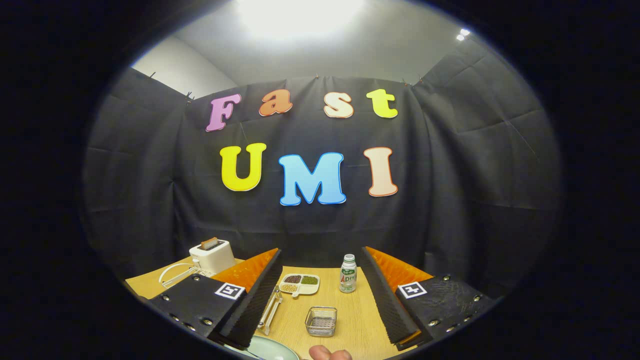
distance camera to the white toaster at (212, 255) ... 49.8cm
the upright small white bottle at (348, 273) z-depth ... 47.9cm
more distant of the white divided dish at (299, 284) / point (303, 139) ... point (303, 139)
